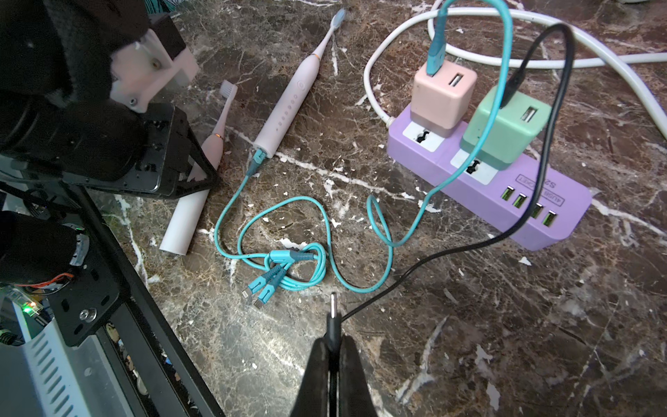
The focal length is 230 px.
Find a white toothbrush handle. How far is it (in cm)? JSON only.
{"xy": [269, 138], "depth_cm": 25.5}
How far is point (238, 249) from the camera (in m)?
0.236
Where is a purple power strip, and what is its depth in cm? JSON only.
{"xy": [494, 193], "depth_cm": 18.4}
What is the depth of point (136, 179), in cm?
17.0
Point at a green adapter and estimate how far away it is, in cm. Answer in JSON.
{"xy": [522, 117], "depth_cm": 15.1}
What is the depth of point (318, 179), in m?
0.251
